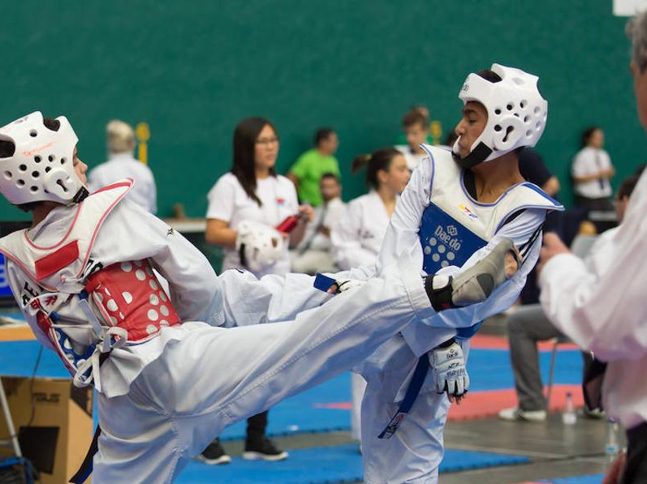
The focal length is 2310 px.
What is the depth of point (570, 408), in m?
17.470
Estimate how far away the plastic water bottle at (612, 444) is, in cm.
1502.5
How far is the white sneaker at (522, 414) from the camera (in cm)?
1745.0
